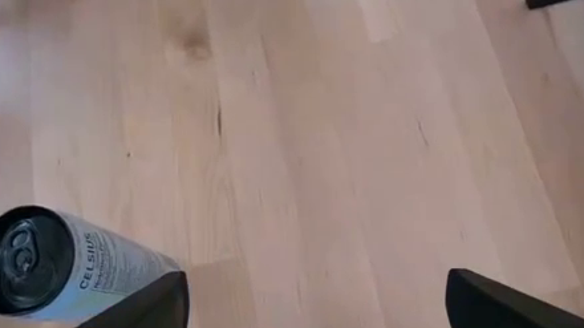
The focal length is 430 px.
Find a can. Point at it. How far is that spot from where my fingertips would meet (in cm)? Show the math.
Where the fingertips would meet: at (317, 300), depth ~ 10.9 cm
Can: at (57, 267), depth ~ 20.4 cm
Forward = object depth - fingertip depth = 20.4 - 10.9 = 9.5 cm
Right of the fingertips ~ -11.4 cm
Down from the fingertips ~ 0.1 cm
Distance = sqrt(forward**2 + right**2 + down**2) = sqrt(9.5**2 + (-11.4)**2 + 0.1**2) = 14.8 cm
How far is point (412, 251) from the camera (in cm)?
32.9
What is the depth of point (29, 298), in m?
0.201
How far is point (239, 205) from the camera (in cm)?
36.1
